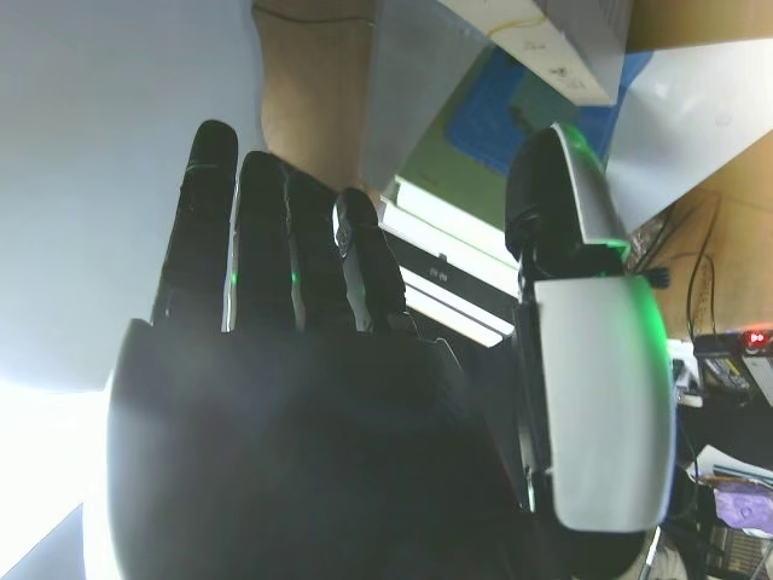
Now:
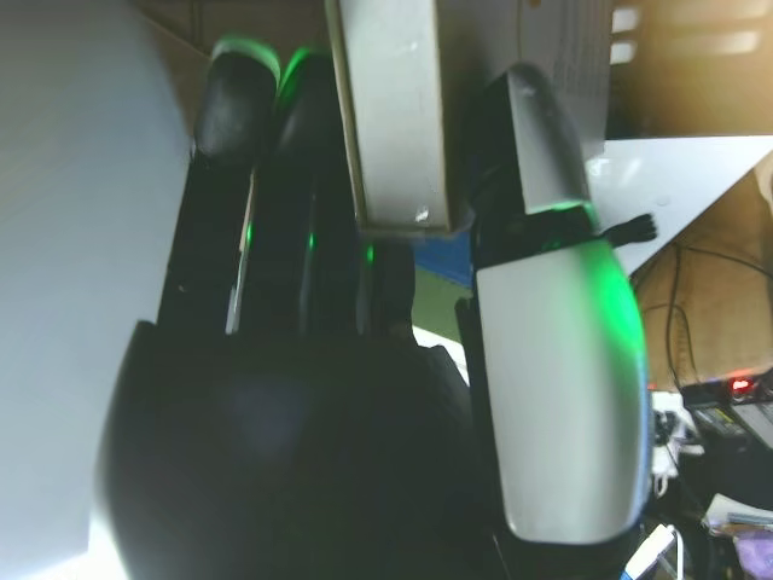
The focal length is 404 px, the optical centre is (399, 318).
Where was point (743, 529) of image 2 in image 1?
[724, 483]
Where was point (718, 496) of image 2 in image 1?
[707, 447]
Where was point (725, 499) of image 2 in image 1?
[714, 451]
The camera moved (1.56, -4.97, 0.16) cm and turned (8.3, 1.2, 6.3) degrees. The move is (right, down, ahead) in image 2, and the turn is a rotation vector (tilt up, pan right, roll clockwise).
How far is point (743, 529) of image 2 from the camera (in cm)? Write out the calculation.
Match in image 1: (724, 483)
Lens distortion: too large to triangulate
Depth by eye ~ 88.6 cm
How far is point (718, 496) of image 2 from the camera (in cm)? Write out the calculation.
Match in image 1: (707, 447)
Lens distortion: too large to triangulate
Depth by eye ~ 86.6 cm
